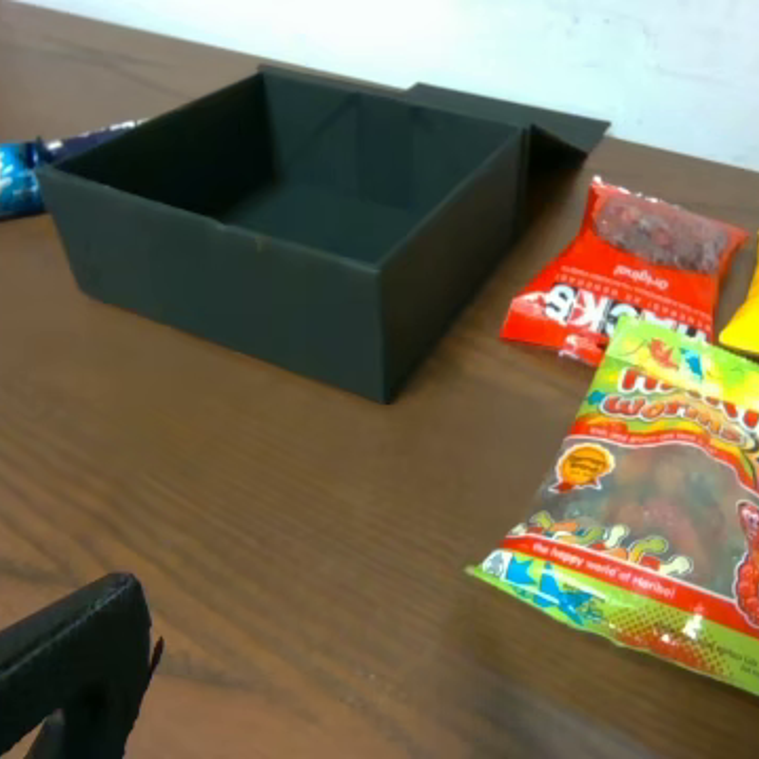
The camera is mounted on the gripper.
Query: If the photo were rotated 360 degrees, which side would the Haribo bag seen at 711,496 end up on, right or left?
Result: Right
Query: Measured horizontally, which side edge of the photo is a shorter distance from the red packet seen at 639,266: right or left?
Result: Right
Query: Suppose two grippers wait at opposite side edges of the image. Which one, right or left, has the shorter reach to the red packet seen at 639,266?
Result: Right
